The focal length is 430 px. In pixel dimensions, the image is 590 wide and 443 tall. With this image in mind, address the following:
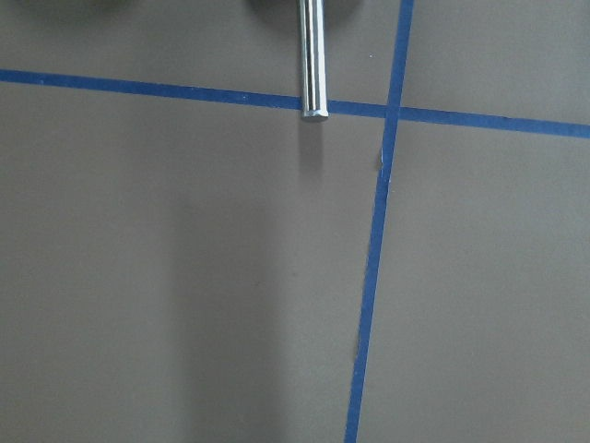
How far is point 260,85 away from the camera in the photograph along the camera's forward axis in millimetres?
341

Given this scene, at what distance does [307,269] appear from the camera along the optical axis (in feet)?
1.156

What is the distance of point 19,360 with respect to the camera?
1.240 ft

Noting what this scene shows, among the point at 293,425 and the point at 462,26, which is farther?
the point at 293,425

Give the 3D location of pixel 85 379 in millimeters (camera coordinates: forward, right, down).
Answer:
(375, -186, 141)

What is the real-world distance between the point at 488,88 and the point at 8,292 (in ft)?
1.431

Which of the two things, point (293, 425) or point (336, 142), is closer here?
point (336, 142)

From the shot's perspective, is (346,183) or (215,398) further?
(215,398)

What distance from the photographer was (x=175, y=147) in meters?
0.350

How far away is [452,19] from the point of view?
12.87 inches

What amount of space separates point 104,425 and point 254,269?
197mm

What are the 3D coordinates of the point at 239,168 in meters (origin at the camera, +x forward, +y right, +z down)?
(0.348, -0.047, -0.042)

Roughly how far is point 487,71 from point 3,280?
44.0 centimetres

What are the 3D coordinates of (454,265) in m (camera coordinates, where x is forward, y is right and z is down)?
(0.344, 0.127, 0.036)

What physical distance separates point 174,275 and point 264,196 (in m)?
0.102

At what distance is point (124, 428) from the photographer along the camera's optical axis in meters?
0.377

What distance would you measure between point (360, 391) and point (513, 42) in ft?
0.996

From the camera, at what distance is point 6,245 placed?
369 millimetres

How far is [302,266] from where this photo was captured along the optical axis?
13.87 inches

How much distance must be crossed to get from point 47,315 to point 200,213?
16.5 centimetres

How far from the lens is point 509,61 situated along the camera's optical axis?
12.86 inches
